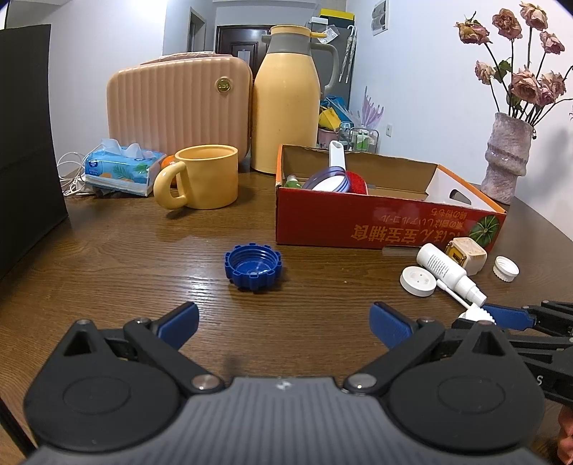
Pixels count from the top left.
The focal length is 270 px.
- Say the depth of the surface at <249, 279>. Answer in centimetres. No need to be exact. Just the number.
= 23
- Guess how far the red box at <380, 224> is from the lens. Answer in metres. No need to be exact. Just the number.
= 0.29
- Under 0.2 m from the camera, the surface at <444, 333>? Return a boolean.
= True
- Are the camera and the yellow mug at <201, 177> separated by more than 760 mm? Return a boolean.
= False
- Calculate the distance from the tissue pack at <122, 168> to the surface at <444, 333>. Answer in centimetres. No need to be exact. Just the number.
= 46
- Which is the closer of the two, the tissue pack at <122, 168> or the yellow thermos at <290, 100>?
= tissue pack
